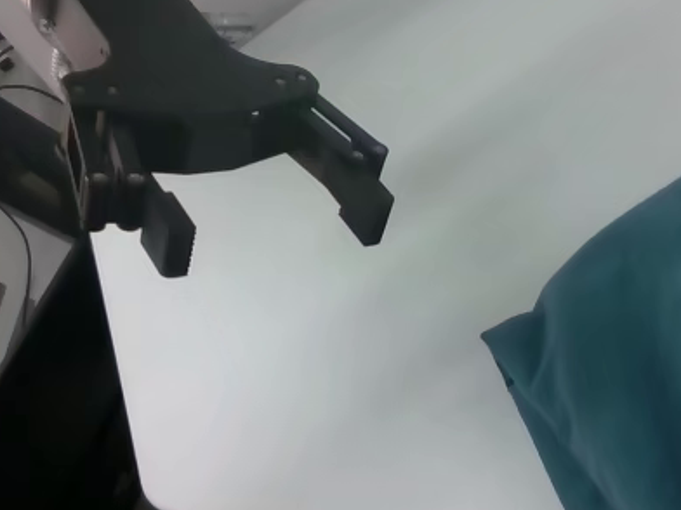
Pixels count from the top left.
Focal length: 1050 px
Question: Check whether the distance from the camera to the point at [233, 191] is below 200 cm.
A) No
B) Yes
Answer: B) Yes

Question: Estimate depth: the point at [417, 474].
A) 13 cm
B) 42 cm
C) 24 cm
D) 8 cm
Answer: B) 42 cm

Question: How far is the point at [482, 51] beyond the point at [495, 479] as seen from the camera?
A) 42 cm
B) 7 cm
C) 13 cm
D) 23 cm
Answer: D) 23 cm

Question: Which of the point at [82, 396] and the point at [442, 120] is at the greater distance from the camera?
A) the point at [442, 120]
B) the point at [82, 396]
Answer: B) the point at [82, 396]

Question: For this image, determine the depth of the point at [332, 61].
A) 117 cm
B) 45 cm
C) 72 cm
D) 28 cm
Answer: C) 72 cm

